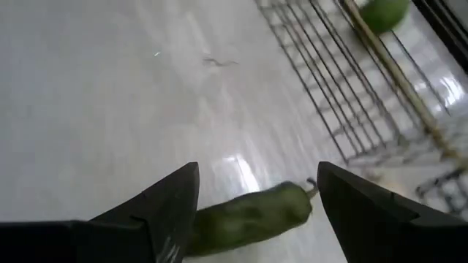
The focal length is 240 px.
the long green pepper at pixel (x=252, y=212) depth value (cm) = 18.3
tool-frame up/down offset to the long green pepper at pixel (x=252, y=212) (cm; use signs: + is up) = -6.6
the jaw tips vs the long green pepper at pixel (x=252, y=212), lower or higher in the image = higher
